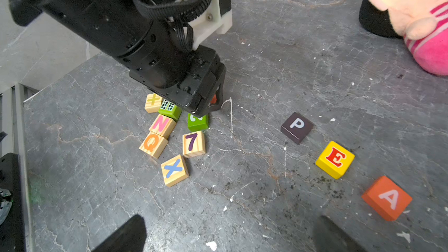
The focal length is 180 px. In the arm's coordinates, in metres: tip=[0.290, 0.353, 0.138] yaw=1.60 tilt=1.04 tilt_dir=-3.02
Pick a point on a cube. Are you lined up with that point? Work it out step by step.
Cube: pixel (387, 197)
Spot straight below the gripper: (250, 233)
Gap right in the image ≈ 0.144 m
Gap up in the image ≈ 0.029 m
Image right, in the arm's axes = (cos(yaw), sin(yaw)) = (cos(1.60), sin(1.60)) = (-0.029, 1.000)
Image up, in the arm's axes = (-sin(yaw), cos(yaw)) = (-1.000, -0.029)
Move = gap right * image right + gap up * image up = 0.144 * (-0.029, 1.000) + 0.029 * (-1.000, -0.029) = (-0.033, 0.143) m
Goal = tip + move = (0.290, 0.353) + (-0.033, 0.143) = (0.257, 0.496) m
Length of the move = sqrt((-0.033)^2 + 0.143^2) = 0.147 m
Lined up (within 0.02 m)? 0.147 >= 0.02, so no
